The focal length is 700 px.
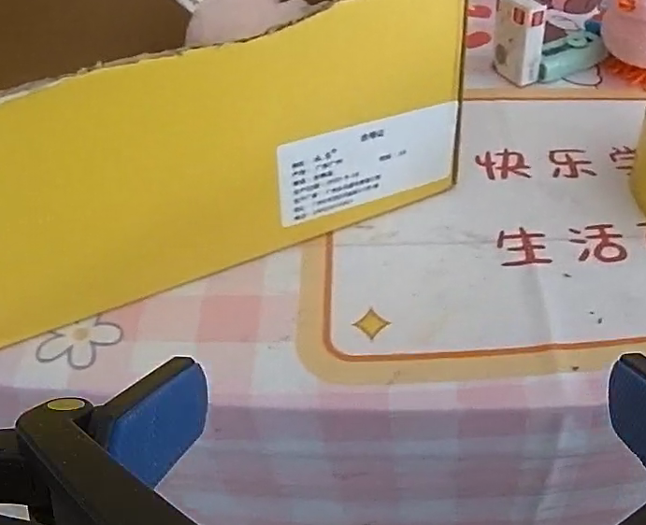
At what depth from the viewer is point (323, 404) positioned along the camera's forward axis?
25.8 cm

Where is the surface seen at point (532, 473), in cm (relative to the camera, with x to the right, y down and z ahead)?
(8.5, 8.9, 27.3)

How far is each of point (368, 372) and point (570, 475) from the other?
0.10 metres

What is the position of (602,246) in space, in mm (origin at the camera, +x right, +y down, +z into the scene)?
(128, -6, 303)

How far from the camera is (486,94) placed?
0.40m

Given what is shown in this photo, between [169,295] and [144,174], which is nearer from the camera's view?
[144,174]

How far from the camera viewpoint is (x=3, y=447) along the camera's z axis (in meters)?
0.09

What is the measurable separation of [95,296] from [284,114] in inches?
4.36

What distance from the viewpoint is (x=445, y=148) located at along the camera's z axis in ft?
1.04

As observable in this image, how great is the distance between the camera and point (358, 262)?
0.31 metres

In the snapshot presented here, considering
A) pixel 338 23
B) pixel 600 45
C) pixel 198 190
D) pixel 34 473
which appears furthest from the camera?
pixel 600 45

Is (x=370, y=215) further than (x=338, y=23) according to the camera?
Yes

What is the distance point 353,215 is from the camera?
320 mm

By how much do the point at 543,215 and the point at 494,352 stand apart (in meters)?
0.09

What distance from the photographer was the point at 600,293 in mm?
284

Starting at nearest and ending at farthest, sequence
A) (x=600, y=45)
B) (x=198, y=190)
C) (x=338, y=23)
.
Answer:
(x=338, y=23) < (x=198, y=190) < (x=600, y=45)

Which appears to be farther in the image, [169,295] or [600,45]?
[600,45]

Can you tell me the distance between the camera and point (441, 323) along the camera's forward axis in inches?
11.03

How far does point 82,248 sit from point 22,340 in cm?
5.7

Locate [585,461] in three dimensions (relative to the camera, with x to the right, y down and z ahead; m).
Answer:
(0.106, 0.085, 0.267)

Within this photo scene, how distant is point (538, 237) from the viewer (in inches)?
12.22

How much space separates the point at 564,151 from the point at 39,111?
265 mm

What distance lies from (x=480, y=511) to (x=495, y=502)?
0.036ft
